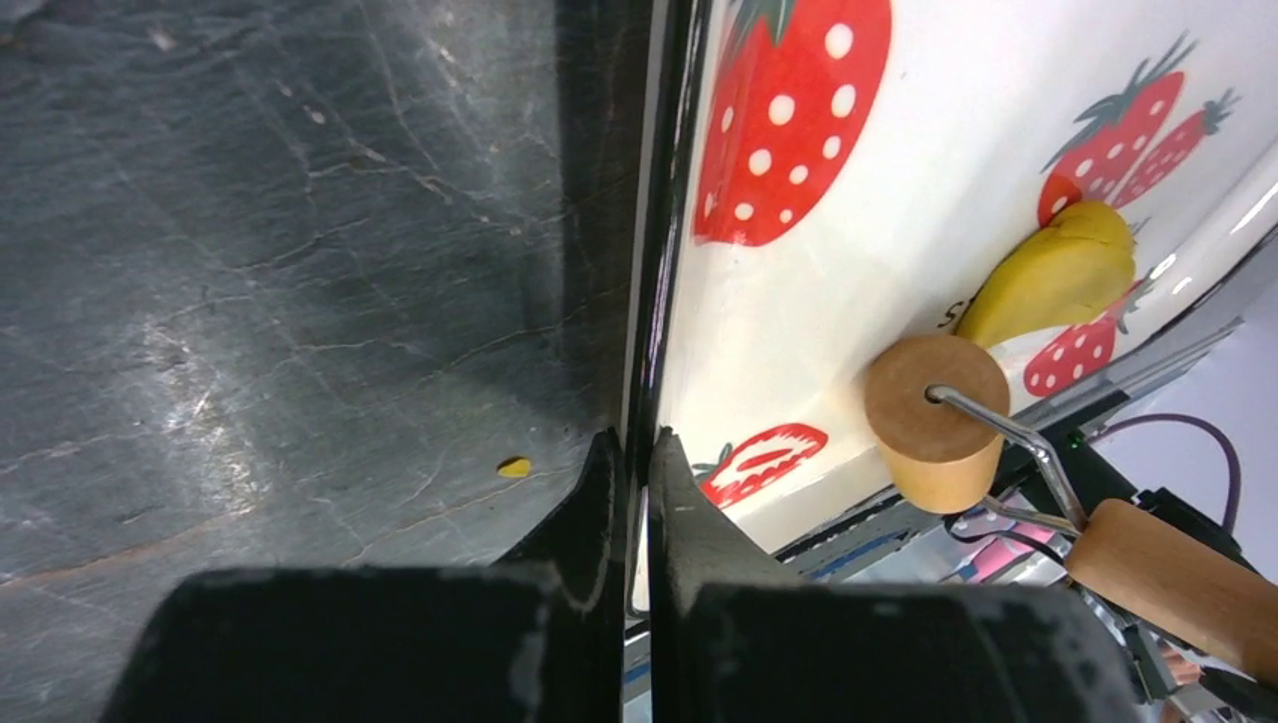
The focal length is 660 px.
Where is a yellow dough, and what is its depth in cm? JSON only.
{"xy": [1067, 271], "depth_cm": 19.5}
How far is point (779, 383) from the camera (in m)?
0.179
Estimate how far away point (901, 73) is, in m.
0.118
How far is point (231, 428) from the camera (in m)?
0.099
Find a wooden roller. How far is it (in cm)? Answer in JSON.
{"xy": [938, 445], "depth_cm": 18.5}
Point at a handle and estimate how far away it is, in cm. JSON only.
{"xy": [1138, 561], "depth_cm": 18.2}
